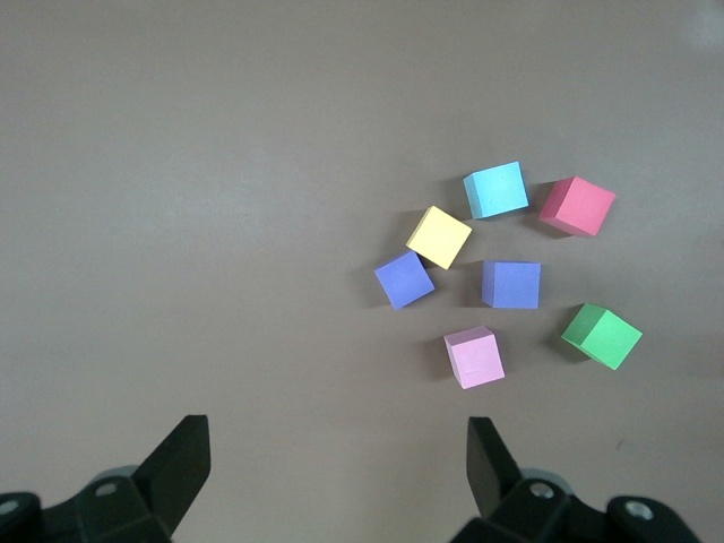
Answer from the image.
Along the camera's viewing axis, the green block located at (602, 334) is 584 mm out.
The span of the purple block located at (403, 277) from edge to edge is 58 mm.
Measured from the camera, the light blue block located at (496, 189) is 571 mm away.
